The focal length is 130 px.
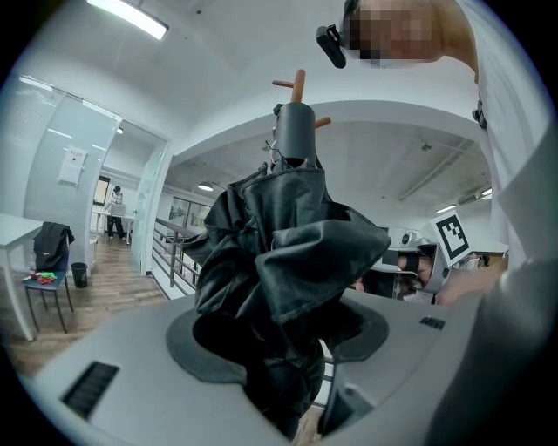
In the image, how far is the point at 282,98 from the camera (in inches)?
39.88

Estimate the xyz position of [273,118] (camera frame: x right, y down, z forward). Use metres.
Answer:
(-0.054, -0.981, 1.058)

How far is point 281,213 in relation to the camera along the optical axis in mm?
72

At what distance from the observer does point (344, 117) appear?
88.2 centimetres

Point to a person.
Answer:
(116, 199)

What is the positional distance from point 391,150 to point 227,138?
3486 mm

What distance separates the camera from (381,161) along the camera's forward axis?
9.327ft

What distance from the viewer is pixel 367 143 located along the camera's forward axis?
2.419 m

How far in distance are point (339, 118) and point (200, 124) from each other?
2.228 metres

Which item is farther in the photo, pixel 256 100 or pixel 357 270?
pixel 256 100

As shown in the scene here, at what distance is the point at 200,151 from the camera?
1.769 metres

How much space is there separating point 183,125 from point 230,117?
1.532m

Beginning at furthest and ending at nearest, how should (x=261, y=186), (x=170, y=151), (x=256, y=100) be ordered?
(x=170, y=151)
(x=256, y=100)
(x=261, y=186)

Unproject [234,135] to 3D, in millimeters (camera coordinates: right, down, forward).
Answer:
(-538, -1034, 1371)

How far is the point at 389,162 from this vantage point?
2.756 m

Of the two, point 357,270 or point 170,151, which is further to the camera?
point 170,151

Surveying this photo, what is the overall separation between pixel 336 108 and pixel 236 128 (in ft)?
3.409

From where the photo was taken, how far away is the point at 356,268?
5.4 centimetres
